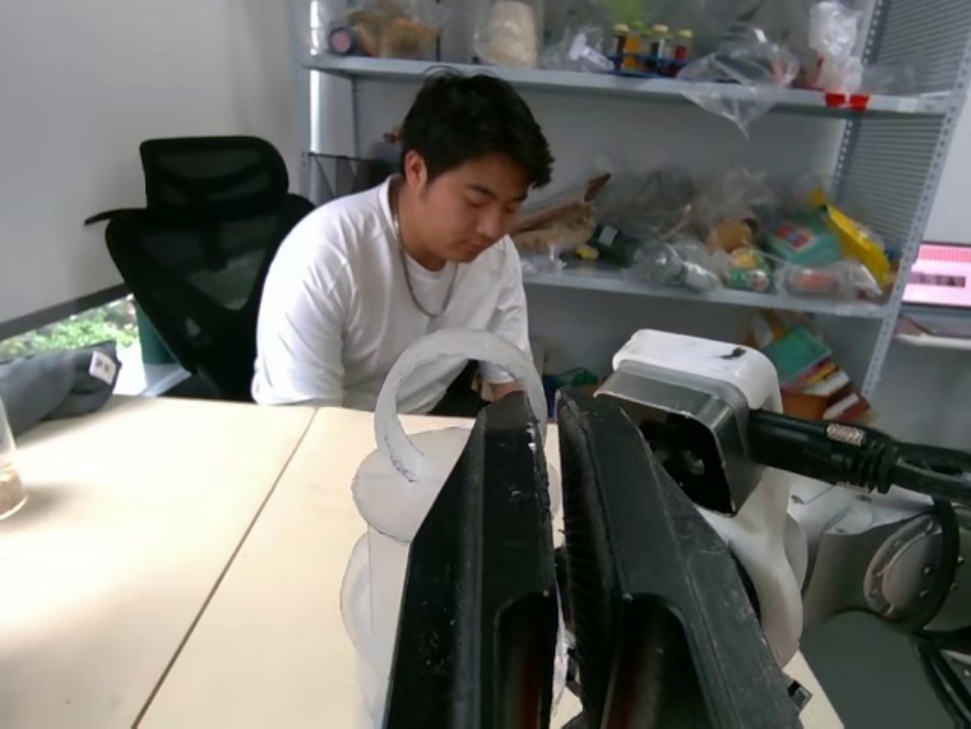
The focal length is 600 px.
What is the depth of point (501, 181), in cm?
79.1
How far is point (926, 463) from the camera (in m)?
0.141
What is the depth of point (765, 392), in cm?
16.2
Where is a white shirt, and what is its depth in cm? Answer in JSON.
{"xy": [339, 312], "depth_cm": 85.6}
